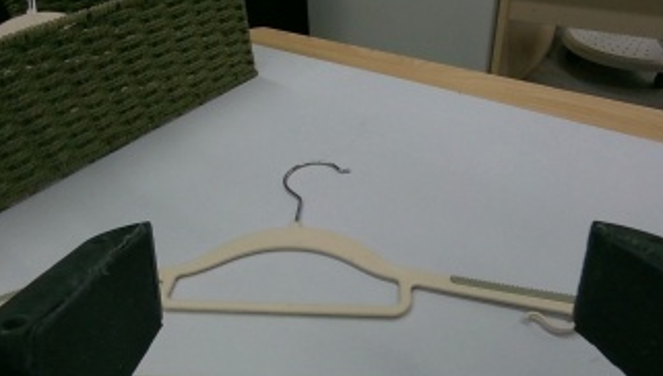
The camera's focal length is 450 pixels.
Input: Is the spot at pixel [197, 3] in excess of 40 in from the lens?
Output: No
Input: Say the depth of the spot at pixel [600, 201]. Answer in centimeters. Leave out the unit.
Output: 30.7
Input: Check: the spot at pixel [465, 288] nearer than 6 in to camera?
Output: No
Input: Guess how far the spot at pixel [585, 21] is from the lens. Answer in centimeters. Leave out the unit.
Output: 129.3
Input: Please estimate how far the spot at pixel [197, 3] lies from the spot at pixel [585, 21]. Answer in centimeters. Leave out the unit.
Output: 123.8
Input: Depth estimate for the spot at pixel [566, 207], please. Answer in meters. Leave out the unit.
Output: 0.305
